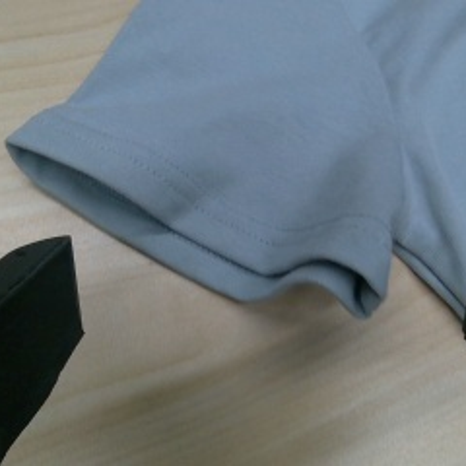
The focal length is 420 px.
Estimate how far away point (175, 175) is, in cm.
14.7
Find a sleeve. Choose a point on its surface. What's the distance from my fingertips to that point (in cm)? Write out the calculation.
Where the fingertips would meet: at (268, 261), depth ≈ 11.4 cm
Sleeve: at (216, 150), depth ≈ 15.4 cm
Ahead = object depth − fingertip depth = 15.4 − 11.4 = 4.0 cm
Right of the fingertips ≈ -1.6 cm
Down from the fingertips ≈ -3.8 cm
Distance = √(ahead² + right² + down²) = √(4.0² + (-1.6)² + (-3.8)²) = 5.7 cm
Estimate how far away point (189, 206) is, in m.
0.144
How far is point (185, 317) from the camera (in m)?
0.132
